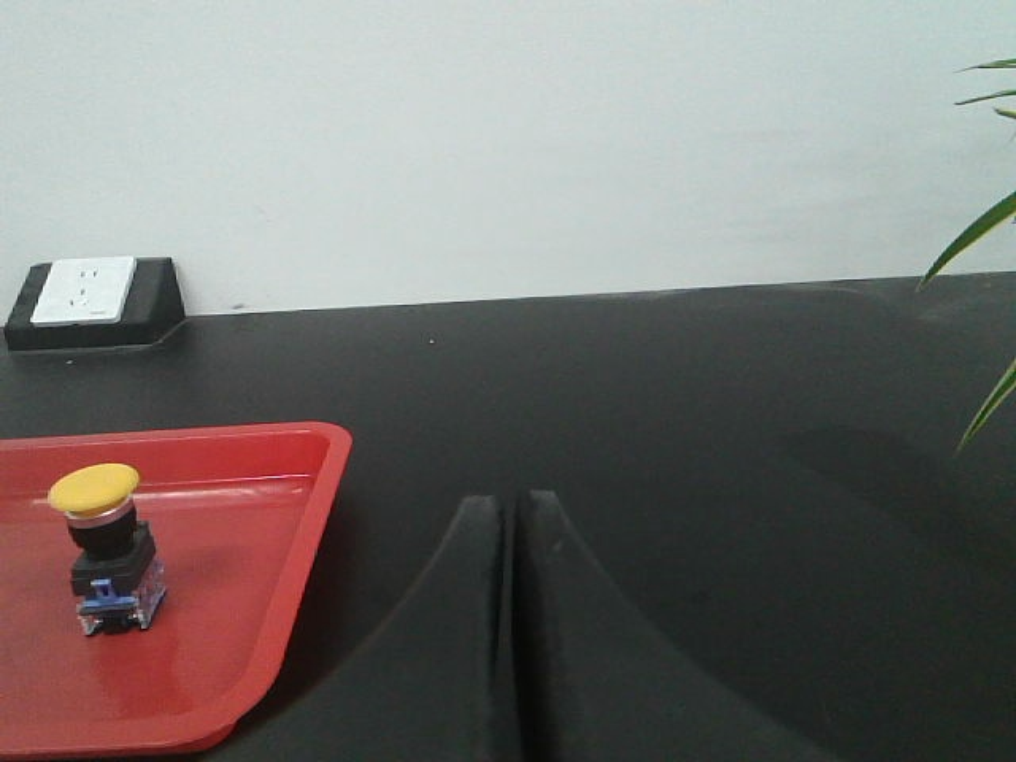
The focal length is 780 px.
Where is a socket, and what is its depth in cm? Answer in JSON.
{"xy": [83, 289], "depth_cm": 81.1}
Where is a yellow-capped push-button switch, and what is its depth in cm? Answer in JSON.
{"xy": [89, 491], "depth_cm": 37.0}
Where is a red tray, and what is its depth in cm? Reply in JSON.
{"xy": [234, 499], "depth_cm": 50.3}
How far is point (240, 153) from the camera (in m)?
0.821
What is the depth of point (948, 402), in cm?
58.8
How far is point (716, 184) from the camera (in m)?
0.849
